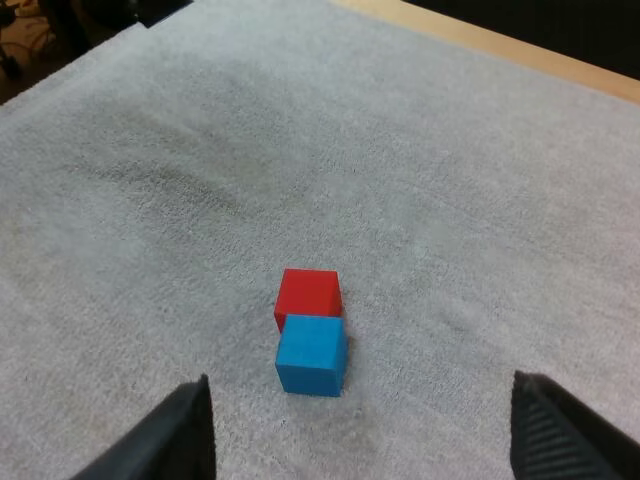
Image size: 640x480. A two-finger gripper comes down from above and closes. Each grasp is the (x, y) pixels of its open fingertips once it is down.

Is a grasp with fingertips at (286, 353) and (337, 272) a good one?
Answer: No

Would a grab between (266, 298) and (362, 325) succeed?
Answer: Yes

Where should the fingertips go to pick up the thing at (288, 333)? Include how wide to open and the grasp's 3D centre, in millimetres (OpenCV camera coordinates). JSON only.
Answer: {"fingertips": [[262, 333], [361, 340]], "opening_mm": 69, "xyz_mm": [-11, 61, 421]}

